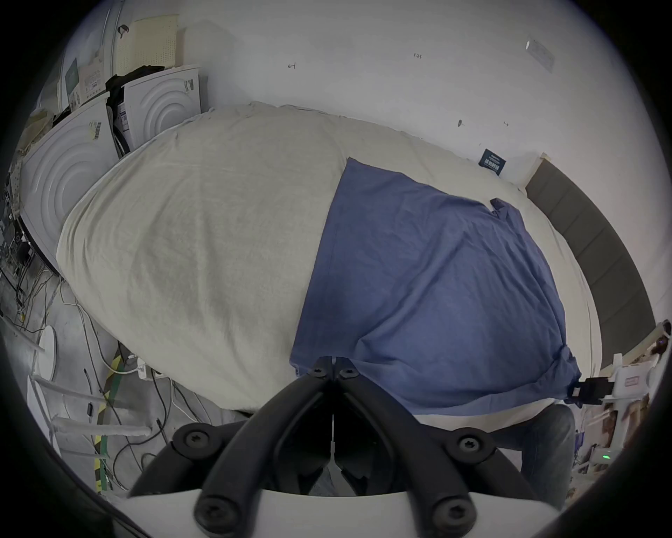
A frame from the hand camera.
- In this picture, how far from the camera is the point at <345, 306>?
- ~22 centimeters.
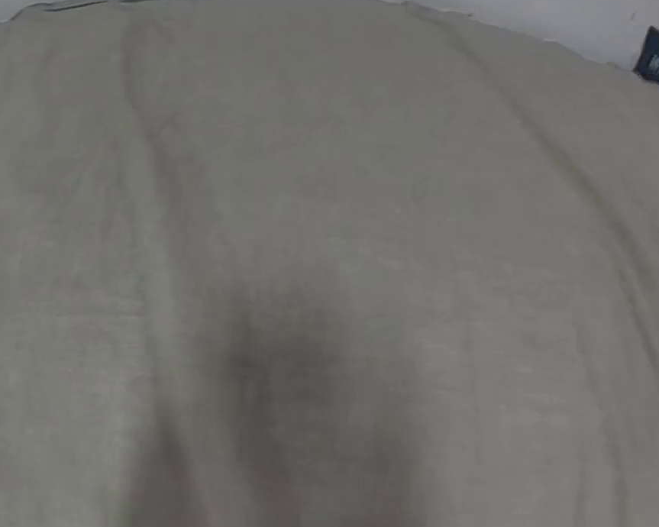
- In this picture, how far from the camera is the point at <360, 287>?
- ~17 centimeters.
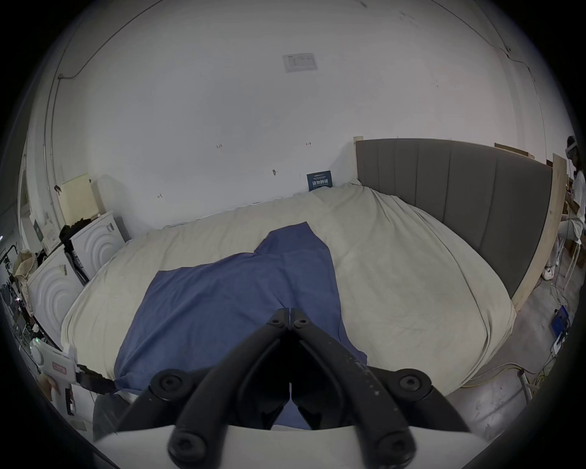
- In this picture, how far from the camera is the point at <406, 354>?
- ~21 centimeters.
